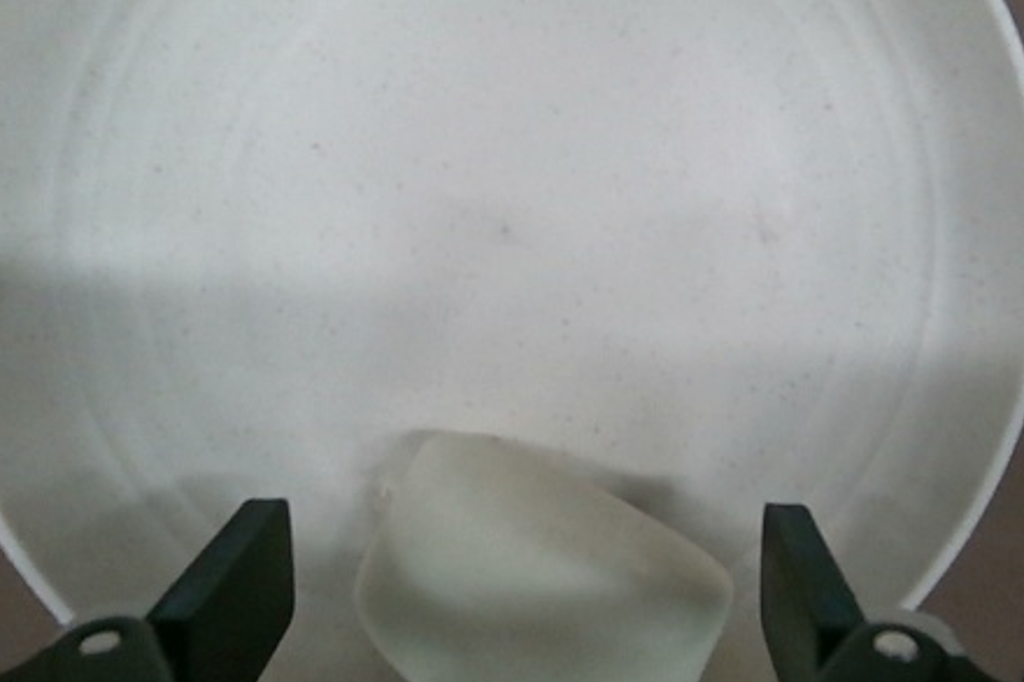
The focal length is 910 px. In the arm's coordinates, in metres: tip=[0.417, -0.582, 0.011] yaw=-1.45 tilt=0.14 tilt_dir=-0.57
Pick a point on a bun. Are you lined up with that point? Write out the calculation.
Bun: pixel (543, 594)
Going straight down, the gripper lands at: (525, 565)
Gap right in the picture ≈ 0.002 m
Gap up in the picture ≈ 0.003 m
Picture right, in the arm's axes = (cos(yaw), sin(yaw)) = (cos(-1.45), sin(-1.45)) = (0.121, -0.993)
Picture up, in the arm's axes = (-sin(yaw), cos(yaw)) = (0.993, 0.121)
Move = gap right * picture right + gap up * picture up = 0.002 * (0.121, -0.993) + 0.003 * (0.993, 0.121) = (0.003, -0.002) m
Target = tip + move = (0.417, -0.582) + (0.003, -0.002) = (0.420, -0.584) m
Length of the move = sqrt(0.003^2 + (-0.002)^2) = 0.004 m
Lined up (within 0.02 m)? 0.004 < 0.02, so yes
